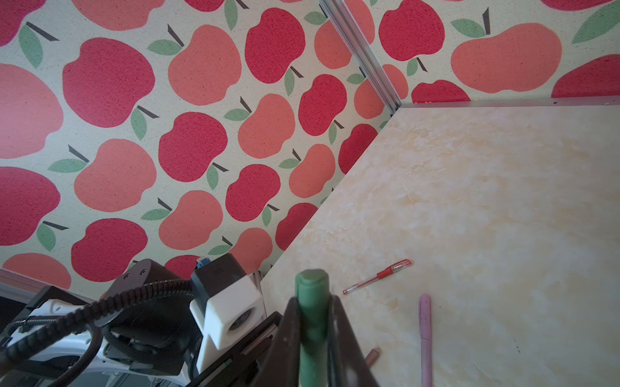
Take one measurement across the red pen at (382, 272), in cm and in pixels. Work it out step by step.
Physical size ≈ 15.3 cm
Opposite edges: (342, 292), (410, 260)
Size in pixels = sqrt((410 - 342)^2 + (292 - 260)^2) = 75 px
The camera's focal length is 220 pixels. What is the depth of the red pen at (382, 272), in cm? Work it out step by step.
Distance = focal length * physical size / size in pixels = 220 * 15.3 / 75 = 44.9 cm
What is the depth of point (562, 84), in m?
0.385
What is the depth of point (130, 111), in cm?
51.3
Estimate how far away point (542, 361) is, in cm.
23.6
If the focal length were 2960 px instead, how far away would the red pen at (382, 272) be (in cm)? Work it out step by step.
Distance = focal length * physical size / size in pixels = 2960 * 15.3 / 75 = 603.8 cm
